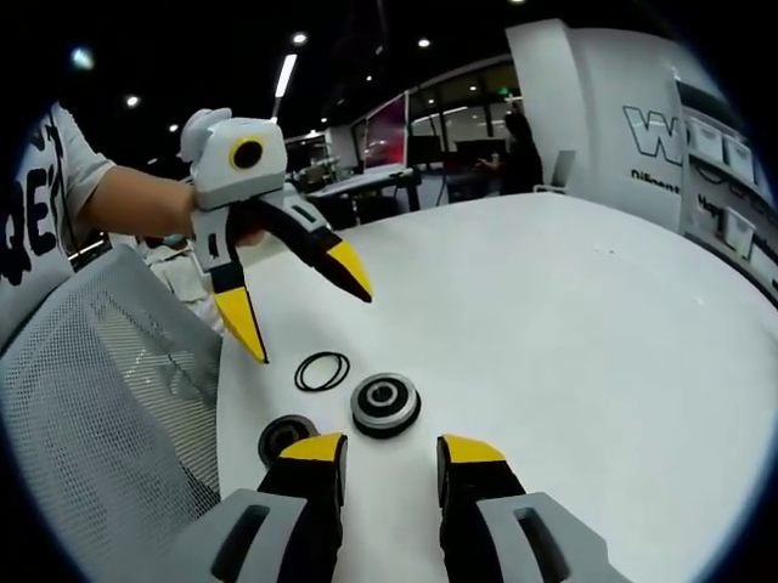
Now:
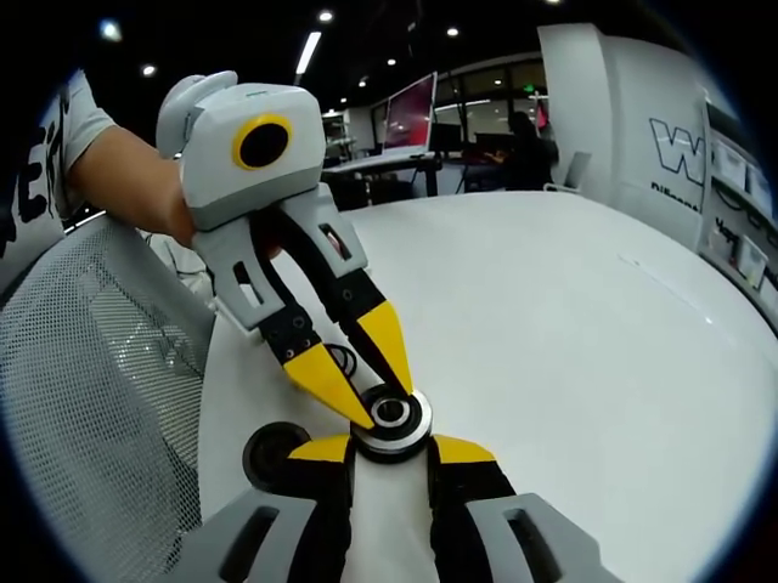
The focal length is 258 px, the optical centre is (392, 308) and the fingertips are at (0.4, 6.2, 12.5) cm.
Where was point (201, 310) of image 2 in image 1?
[207, 333]
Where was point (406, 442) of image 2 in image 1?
[396, 417]
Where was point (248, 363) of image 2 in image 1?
[257, 374]
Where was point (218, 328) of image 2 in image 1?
[226, 346]
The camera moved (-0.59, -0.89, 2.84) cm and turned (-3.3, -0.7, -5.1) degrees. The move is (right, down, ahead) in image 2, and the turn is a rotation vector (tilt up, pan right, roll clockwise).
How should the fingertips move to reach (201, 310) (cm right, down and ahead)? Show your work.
Match in image 1: (207, 333)
Lens distortion: too large to triangulate
Estimated depth ≈ 24.6 cm
Right of the camera ≈ -22.7 cm
Down from the camera ≈ 0.2 cm
From the fingertips = (right, down, depth) − fingertips = (-22.7, 0.2, 24.6) − (0.4, 6.2, 12.5) = (-23.1, -6.0, 12.1) cm
Would closing now pinch that exact spot? no
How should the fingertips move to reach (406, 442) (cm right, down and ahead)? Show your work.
Match in image 1: (396, 417)
Lens distortion: too large to triangulate
Estimated depth ≈ 11.0 cm
Right of the camera ≈ 0.7 cm
Down from the camera ≈ 6.3 cm
From the fingertips = (right, down, depth) − fingertips = (0.7, 6.3, 11.0) − (0.4, 6.2, 12.5) = (0.3, 0.1, -1.5) cm
Would closing now pinch that exact spot? yes
